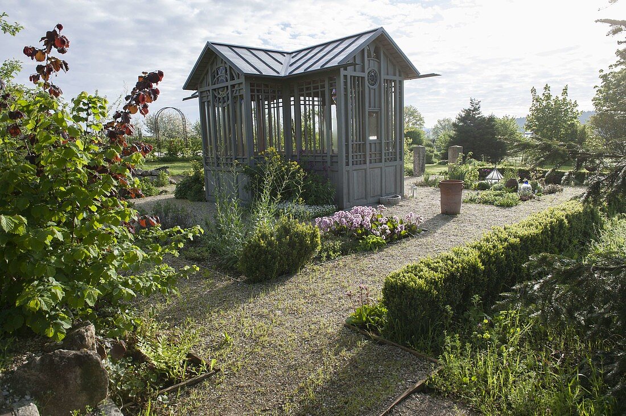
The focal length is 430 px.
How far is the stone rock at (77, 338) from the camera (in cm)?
277.0
